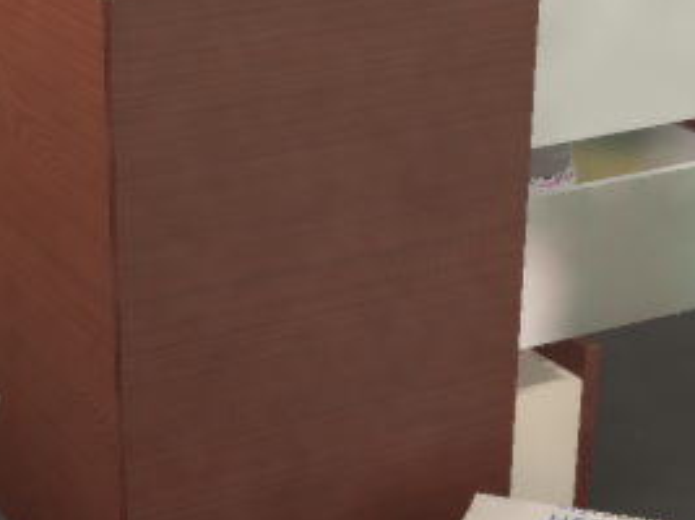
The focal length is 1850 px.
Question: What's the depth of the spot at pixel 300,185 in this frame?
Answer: 3.7 feet

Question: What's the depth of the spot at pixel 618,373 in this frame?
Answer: 5.4 feet

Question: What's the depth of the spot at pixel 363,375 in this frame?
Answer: 4.0 feet

